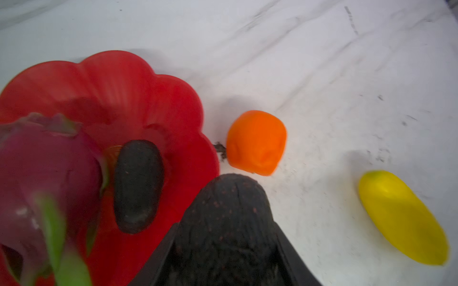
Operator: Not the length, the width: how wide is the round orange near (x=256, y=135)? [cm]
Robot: 6.5 centimeters
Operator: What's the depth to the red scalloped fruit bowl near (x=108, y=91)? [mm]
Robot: 208 millimeters
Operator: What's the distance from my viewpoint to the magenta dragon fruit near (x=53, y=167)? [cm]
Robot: 13.2 centimeters
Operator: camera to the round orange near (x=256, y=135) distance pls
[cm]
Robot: 17.0 centimeters
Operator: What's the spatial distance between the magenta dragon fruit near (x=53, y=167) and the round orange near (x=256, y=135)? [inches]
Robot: 7.1 inches
